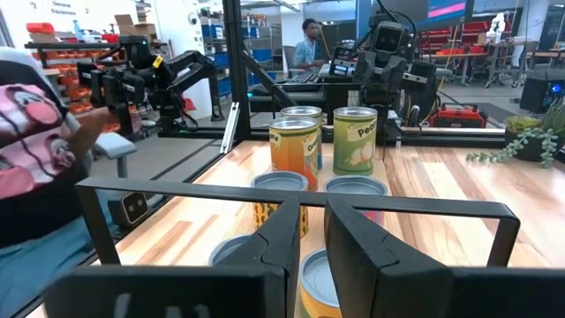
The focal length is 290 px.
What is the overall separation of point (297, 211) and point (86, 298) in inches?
2.44

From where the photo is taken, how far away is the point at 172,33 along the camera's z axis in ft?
14.001

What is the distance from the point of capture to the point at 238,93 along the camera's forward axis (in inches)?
30.98

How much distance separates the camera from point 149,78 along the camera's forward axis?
2.639 feet

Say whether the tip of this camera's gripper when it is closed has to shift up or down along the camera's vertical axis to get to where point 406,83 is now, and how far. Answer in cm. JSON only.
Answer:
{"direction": "up", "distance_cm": 16.3}

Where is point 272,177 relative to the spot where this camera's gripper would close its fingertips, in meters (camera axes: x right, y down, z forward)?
(-0.027, 0.001, 0.226)

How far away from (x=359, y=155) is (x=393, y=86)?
0.541ft

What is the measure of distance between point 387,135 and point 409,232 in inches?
14.95

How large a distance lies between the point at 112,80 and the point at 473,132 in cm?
89.6

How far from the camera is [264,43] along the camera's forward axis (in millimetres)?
4732

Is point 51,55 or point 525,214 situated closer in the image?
point 525,214

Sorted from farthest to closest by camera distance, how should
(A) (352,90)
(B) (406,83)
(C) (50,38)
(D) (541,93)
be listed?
(D) (541,93)
(C) (50,38)
(A) (352,90)
(B) (406,83)

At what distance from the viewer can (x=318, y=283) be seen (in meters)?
0.221

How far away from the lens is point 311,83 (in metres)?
1.222

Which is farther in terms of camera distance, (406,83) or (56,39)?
(56,39)

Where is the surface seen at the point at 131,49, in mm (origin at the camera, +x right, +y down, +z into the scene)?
(-416, -301, 771)

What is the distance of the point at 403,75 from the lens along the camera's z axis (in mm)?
520

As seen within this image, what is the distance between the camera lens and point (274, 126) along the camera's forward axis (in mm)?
390

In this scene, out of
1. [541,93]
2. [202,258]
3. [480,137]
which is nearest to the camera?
[202,258]

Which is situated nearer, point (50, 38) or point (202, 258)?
point (202, 258)

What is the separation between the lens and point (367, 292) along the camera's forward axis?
0.065m

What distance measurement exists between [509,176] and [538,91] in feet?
15.397

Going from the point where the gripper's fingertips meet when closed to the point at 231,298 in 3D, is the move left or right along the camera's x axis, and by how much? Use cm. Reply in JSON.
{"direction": "left", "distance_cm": 1.7}

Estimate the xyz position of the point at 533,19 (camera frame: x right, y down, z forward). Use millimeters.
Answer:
(3600, -2052, 4166)

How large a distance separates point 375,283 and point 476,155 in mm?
695

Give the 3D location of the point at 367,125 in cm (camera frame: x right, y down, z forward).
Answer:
(12.4, -5.3, 43.8)

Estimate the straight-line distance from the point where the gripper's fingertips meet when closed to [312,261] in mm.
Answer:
146
